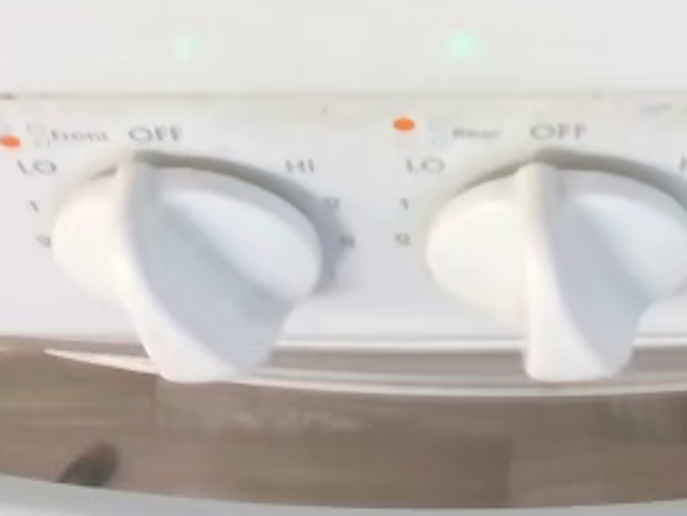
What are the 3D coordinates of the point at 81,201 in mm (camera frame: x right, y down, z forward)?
(-47, -10, 275)

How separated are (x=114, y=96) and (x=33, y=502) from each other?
0.518 ft

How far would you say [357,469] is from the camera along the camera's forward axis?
46.17 inches

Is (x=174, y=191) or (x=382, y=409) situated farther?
(x=382, y=409)

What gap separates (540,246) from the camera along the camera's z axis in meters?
0.254

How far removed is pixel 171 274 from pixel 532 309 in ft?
0.210

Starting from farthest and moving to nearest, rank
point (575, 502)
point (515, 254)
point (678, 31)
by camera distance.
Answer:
point (575, 502) > point (515, 254) > point (678, 31)

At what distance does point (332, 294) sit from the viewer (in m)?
0.310

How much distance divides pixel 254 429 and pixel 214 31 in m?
0.963

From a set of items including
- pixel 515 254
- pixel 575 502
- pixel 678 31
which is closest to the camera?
pixel 678 31

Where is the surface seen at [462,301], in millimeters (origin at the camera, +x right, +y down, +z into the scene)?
(23, 8, 287)

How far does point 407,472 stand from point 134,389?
0.223m

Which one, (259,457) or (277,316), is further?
(259,457)

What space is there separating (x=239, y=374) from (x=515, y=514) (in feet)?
0.367

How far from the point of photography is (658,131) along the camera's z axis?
0.254m

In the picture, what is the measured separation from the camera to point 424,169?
0.269 metres

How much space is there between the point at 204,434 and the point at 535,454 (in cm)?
25.7

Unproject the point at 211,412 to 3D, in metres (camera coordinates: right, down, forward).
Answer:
(-0.102, 0.119, 1.190)

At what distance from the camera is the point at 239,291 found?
0.936 feet

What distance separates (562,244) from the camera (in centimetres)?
25.7

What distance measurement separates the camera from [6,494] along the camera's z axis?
385 millimetres

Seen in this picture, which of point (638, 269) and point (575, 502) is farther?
point (575, 502)

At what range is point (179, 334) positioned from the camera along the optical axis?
27.4 cm
